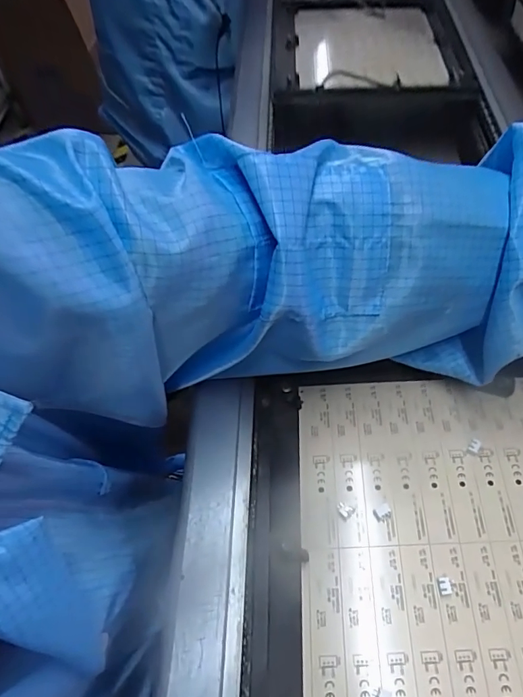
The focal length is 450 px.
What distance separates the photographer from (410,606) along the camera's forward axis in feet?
0.825

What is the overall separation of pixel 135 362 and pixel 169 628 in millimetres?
160

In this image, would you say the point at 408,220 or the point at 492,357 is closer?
the point at 408,220

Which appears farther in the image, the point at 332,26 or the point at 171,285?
the point at 332,26

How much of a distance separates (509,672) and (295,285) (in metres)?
0.250

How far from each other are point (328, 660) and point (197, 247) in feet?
0.783

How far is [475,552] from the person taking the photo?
0.264 metres

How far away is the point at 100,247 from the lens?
0.197 m

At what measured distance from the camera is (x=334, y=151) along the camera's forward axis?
256mm

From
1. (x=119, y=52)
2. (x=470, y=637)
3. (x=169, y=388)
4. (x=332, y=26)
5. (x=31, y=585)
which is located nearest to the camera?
(x=31, y=585)

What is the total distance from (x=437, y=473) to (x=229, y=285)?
0.649 ft

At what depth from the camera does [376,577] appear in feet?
0.872

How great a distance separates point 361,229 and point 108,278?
0.125 m

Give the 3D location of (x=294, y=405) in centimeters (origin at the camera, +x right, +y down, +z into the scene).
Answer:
(2.8, 4.6, 35.1)

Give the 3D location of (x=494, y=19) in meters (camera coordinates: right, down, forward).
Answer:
(0.346, -0.473, 0.692)

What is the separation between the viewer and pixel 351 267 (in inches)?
9.85

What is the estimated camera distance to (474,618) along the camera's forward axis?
0.242 meters

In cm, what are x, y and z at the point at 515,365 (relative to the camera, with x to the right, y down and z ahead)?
(20.5, 1.4, 34.0)

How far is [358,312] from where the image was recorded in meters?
0.264

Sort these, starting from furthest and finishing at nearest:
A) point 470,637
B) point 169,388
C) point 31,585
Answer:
point 169,388 → point 470,637 → point 31,585

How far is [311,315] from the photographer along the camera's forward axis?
243 millimetres

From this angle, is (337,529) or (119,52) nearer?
(337,529)

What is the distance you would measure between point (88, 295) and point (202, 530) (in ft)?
0.557
